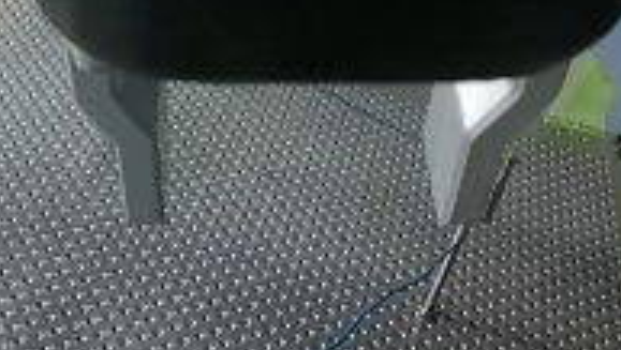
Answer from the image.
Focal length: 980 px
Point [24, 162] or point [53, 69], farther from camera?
Point [53, 69].
